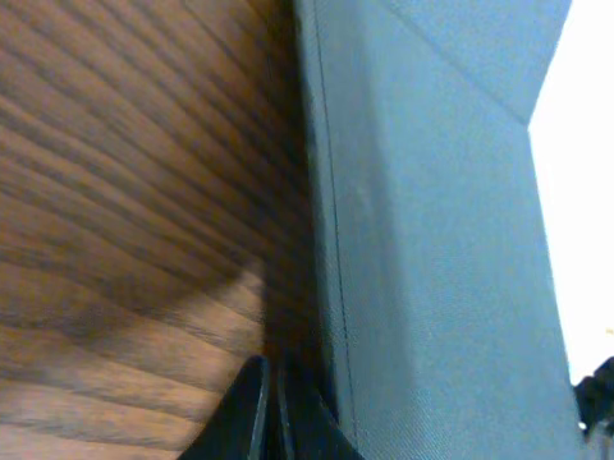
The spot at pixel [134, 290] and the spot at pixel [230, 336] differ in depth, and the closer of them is the spot at pixel [134, 290].
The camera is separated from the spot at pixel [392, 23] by 13.4 cm.
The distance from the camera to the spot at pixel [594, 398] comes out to 27.0 cm.
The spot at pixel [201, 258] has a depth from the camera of 10.4 cm.
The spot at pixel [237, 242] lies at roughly 11.1 cm from the camera.
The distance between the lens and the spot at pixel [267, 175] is 11.2 cm.
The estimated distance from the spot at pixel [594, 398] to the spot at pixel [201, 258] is 27.9 cm.
